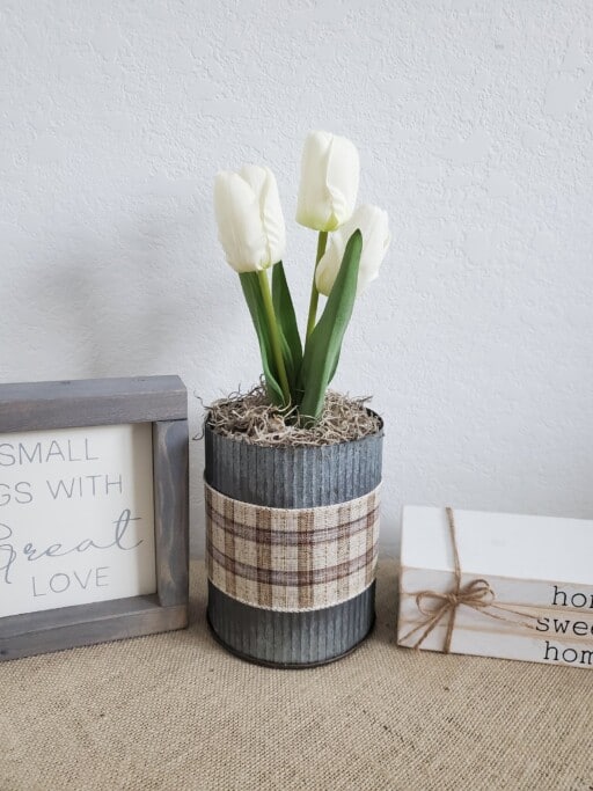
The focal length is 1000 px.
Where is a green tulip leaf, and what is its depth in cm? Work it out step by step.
Position in the image: (330, 334)
Edge pixels: (305, 424), (358, 232)
Apparent size = sqrt((358 - 305)^2 + (424 - 232)^2) = 199 px
Actual size ≈ 12.0 cm
Distance = focal length * actual size / apparent size = 1000 * 12.0 / 199 = 60.3 cm
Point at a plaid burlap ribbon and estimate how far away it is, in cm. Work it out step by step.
Position in the image: (291, 551)
Edge pixels: (207, 551), (374, 551)
Apparent size = 374 - 207 = 167 px
Actual size ≈ 10.2 cm
Distance = focal length * actual size / apparent size = 1000 * 10.2 / 167 = 61.1 cm
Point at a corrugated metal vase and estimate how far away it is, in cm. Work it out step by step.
Position in the image: (291, 493)
Edge pixels: (286, 665), (288, 447)
Apparent size = sqrt((288 - 286)^2 + (665 - 447)^2) = 218 px
Actual size ≈ 13.5 cm
Distance = focal length * actual size / apparent size = 1000 * 13.5 / 218 = 61.9 cm
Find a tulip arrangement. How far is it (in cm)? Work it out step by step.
Position in the image: (330, 271)
Edge pixels: (300, 422), (312, 132)
Apparent size = sqrt((312 - 300)^2 + (422 - 132)^2) = 290 px
Actual size ≈ 17.4 cm
Distance = focal length * actual size / apparent size = 1000 * 17.4 / 290 = 60.0 cm
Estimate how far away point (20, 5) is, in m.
0.636
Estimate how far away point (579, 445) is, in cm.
76.7
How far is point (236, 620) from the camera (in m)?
0.632
